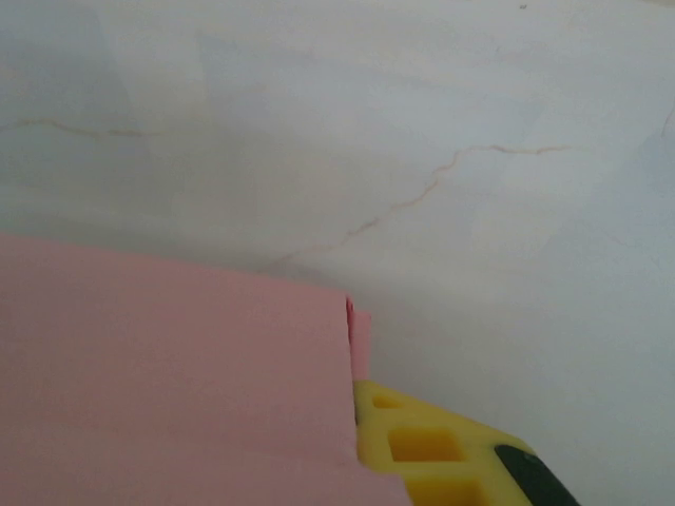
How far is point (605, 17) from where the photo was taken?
334 millimetres

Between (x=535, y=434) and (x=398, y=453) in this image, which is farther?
(x=535, y=434)

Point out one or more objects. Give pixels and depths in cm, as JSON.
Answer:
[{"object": "paper box", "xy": [170, 381], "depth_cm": 8.8}]

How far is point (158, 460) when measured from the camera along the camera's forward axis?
0.197 feet

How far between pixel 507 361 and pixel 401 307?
0.048 metres

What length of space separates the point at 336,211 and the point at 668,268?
16.7cm

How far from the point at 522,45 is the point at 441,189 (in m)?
0.166

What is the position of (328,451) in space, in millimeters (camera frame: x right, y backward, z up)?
(-1, -67, -32)

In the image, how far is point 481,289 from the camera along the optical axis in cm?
18.7

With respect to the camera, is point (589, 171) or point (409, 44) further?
point (409, 44)

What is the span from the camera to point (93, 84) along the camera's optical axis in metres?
0.237

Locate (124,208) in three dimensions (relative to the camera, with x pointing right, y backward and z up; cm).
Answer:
(-9.9, -19.3, 2.1)

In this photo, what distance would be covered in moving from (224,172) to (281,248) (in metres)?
0.055

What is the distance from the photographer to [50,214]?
0.187 meters

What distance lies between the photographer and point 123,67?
9.73 inches

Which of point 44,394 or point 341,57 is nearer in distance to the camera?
point 44,394

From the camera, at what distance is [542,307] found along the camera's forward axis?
185mm

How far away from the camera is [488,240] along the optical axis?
20.2cm
